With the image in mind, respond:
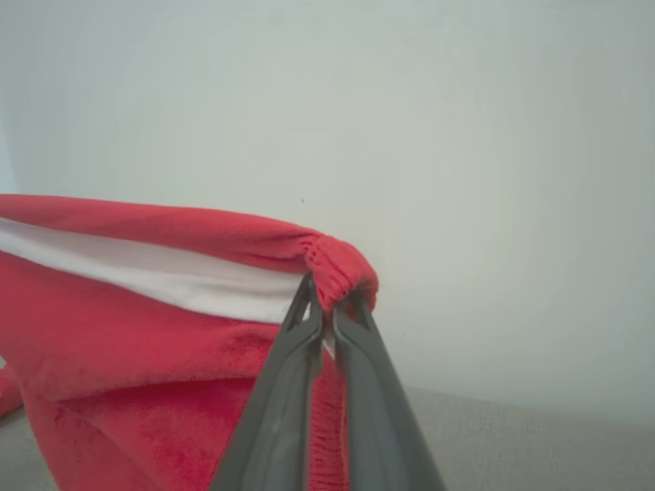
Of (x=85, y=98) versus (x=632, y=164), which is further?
(x=85, y=98)

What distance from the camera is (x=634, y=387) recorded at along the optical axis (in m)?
0.45

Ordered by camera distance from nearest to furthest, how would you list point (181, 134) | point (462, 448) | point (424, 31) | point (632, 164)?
point (462, 448) → point (632, 164) → point (424, 31) → point (181, 134)

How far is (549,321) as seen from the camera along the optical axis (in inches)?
19.55

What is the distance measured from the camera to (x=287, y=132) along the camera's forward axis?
633 mm

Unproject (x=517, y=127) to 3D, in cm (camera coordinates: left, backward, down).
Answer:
(-27.5, -47.9, -17.1)

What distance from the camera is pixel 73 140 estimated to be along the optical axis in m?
0.85

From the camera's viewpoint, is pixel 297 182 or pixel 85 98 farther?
pixel 85 98

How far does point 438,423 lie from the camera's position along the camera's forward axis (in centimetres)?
37.4

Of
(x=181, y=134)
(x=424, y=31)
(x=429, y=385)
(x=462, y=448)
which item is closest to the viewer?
(x=462, y=448)

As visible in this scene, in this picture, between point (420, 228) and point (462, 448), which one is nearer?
point (462, 448)

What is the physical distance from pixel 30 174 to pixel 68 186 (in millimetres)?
163

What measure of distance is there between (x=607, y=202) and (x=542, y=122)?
146mm

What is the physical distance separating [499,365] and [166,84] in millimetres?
834

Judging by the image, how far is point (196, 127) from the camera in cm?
70.6

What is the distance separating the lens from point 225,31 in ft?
2.09

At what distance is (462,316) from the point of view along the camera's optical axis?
55.4cm

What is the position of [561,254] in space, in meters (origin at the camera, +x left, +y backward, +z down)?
(-0.351, -0.480, 0.013)

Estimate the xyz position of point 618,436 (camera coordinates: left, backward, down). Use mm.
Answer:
(-331, -334, 216)

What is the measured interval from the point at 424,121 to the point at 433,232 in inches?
7.01

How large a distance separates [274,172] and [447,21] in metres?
0.37

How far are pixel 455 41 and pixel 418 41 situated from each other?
0.05 m

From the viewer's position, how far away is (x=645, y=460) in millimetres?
294
